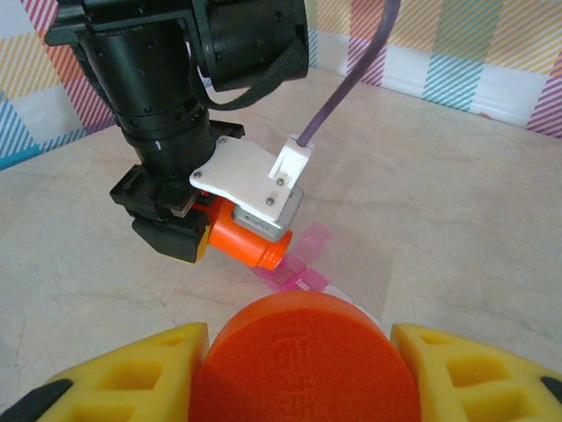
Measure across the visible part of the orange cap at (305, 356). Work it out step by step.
Real size ≈ 3.9 cm
Endpoints: (207, 356), (399, 356)
Size in the image = 399 − 207 = 192 px
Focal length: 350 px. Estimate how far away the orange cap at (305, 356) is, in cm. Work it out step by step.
Distance from the camera = focal length × real size ÷ size in the image = 350 × 3.9 ÷ 192 = 7.1 cm
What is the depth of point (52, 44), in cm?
18.4
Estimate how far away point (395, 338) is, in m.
0.084
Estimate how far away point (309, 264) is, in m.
0.363
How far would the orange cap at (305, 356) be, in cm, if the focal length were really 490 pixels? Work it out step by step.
Distance from the camera = focal length × real size ÷ size in the image = 490 × 3.9 ÷ 192 = 10.0 cm
